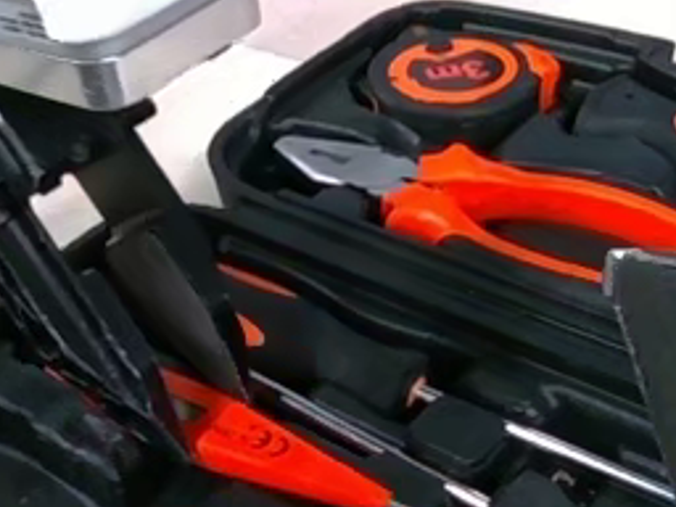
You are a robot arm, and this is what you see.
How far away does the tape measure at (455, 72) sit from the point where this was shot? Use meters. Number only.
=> 0.348
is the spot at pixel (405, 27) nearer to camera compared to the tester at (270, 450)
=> no
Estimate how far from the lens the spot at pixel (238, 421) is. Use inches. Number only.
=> 9.6
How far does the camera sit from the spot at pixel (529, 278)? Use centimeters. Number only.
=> 26.4
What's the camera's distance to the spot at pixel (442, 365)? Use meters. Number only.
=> 0.259
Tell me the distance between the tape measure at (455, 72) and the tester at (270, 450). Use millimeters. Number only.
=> 161
